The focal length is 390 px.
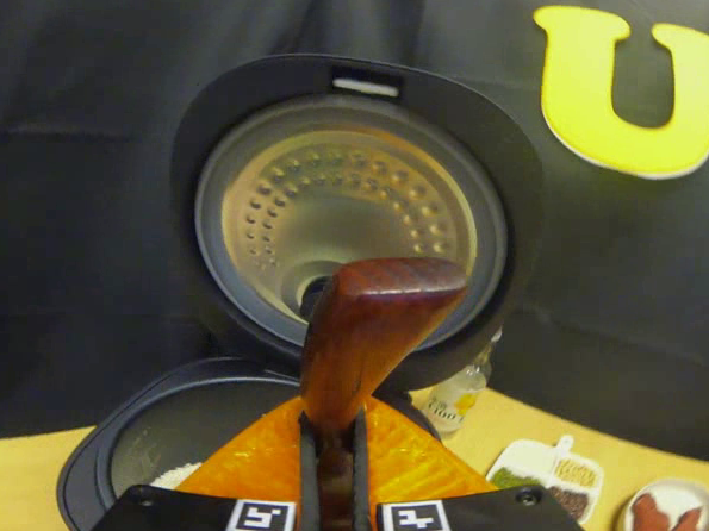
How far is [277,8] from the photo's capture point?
0.685 meters

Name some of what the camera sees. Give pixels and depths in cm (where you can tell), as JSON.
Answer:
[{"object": "wooden spoon", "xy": [366, 339], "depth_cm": 8.6}, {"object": "open rice cooker", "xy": [143, 443]}]

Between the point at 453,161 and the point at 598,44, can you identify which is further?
the point at 598,44

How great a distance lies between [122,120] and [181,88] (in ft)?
0.481

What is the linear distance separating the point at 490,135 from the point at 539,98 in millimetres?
504

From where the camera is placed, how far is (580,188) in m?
0.518

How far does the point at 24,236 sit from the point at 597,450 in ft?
3.513

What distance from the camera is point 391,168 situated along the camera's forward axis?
0.188 metres

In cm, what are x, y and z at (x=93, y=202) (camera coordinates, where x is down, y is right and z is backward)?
(-12.6, -49.6, -58.8)

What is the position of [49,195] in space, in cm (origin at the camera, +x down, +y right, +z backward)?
(-13.2, -55.7, -51.5)

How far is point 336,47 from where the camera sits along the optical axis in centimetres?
71.5

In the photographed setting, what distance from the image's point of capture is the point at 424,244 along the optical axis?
0.701 feet

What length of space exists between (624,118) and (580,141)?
0.099 metres

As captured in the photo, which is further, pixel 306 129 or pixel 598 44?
pixel 598 44

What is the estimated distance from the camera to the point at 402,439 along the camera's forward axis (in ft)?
0.352

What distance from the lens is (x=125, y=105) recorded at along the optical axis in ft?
1.837

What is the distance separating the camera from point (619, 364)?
1.746 ft

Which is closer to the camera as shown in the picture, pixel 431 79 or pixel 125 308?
pixel 431 79
